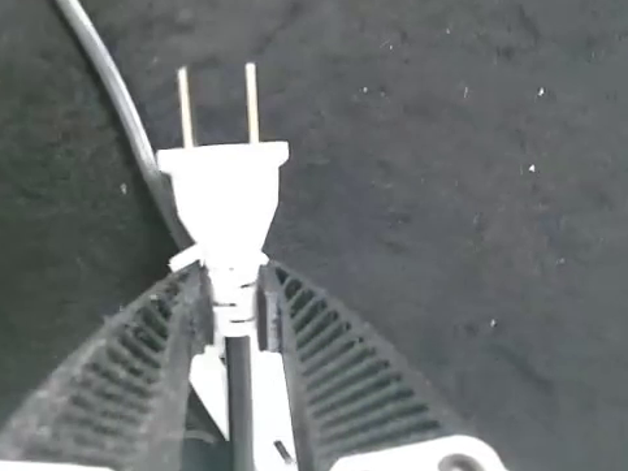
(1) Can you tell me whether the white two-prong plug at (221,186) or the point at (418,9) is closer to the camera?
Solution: the white two-prong plug at (221,186)
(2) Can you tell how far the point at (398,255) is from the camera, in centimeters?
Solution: 15.8 cm
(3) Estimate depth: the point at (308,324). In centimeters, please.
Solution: 10.6 cm
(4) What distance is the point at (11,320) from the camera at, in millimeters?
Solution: 131 mm
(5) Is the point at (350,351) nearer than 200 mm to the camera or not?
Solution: yes
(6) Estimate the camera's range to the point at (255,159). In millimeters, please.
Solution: 109 mm
